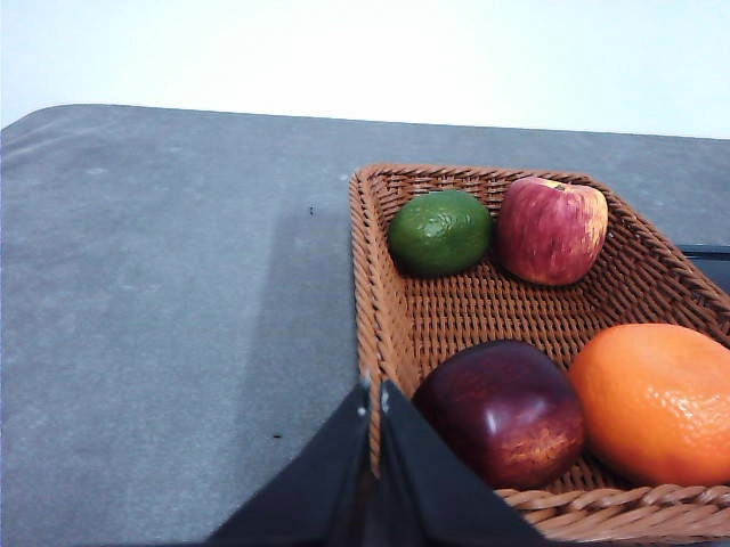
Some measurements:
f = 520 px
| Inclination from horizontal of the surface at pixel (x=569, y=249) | 78 deg |
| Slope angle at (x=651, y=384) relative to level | 24 deg |
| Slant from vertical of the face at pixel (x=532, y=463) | 23 deg |
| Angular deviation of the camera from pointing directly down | 57 deg |
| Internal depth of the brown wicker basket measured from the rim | 5.5 cm |
